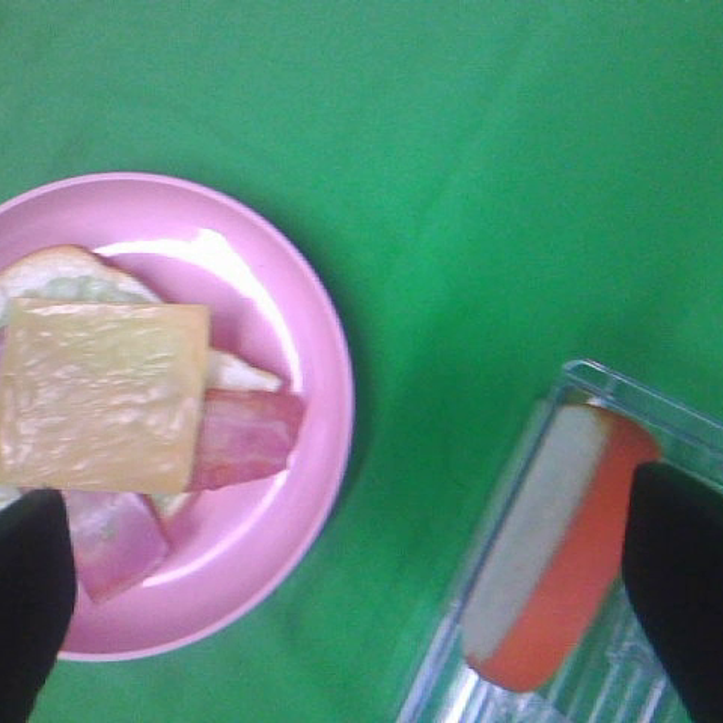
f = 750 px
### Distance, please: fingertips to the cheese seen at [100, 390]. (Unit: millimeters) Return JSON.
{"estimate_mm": 234}

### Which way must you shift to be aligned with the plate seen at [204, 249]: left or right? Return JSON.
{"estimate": "left"}

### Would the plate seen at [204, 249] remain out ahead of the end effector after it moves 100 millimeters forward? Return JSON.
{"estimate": true}

